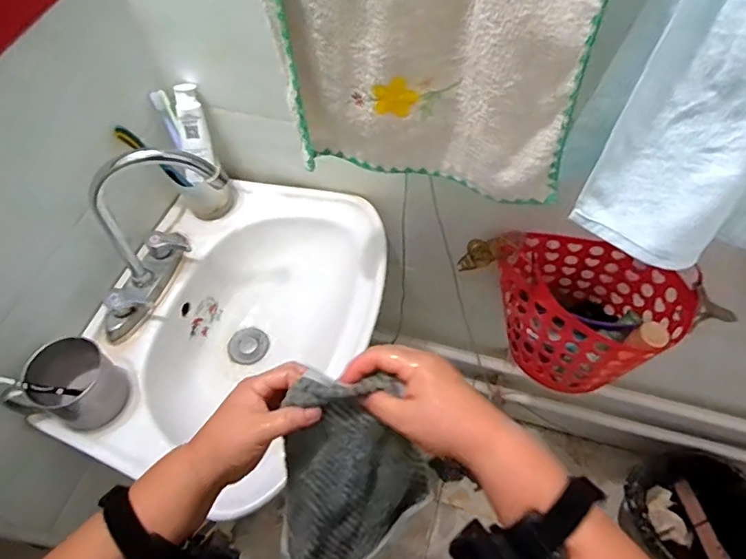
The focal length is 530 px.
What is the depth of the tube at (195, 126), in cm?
78.5
